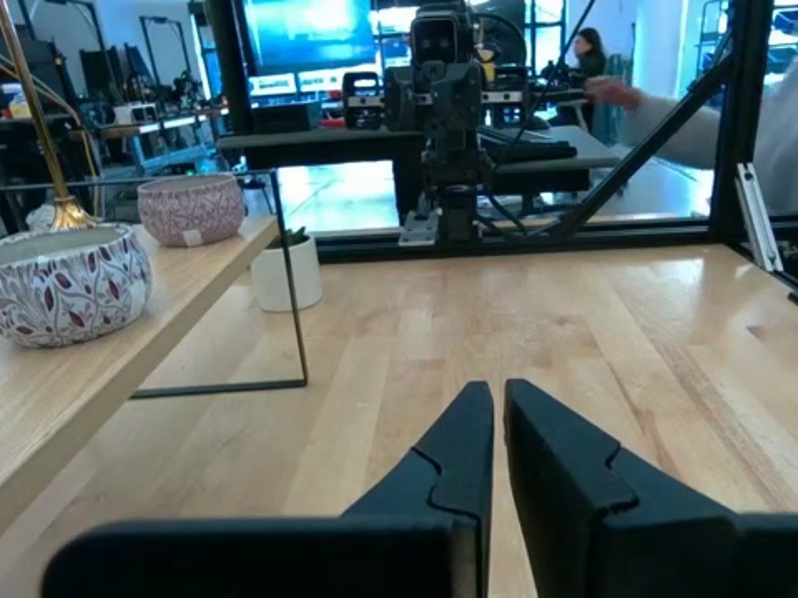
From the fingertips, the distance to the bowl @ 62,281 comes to 7in.
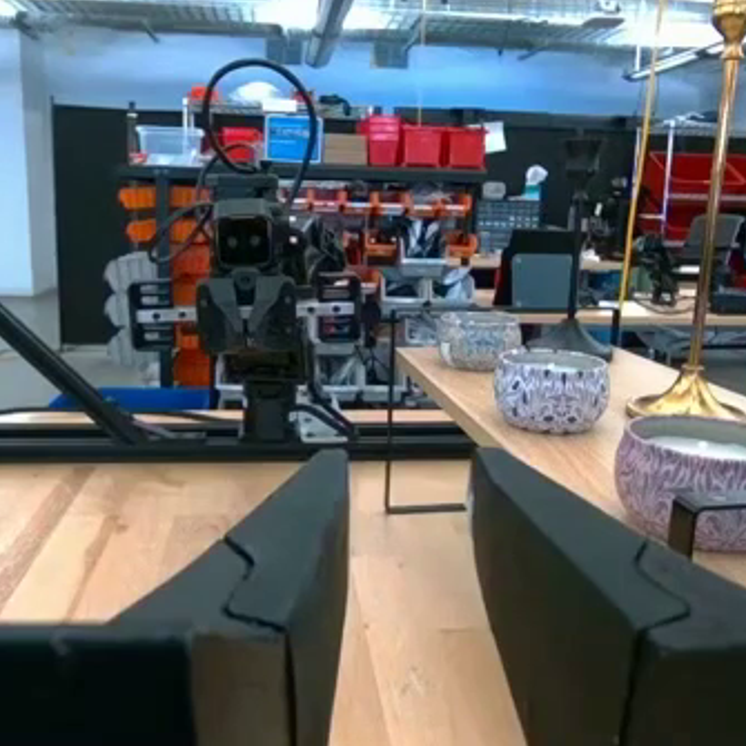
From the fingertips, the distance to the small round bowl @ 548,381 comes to 11in.
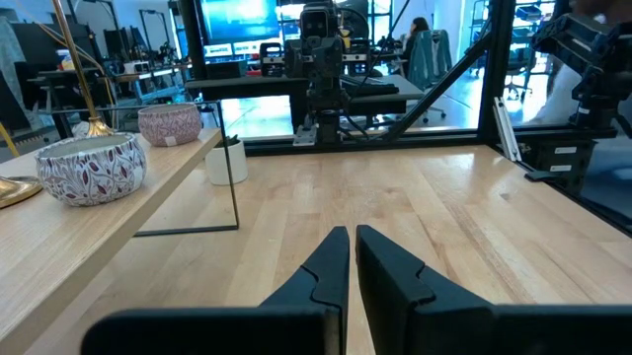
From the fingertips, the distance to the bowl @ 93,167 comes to 7in.
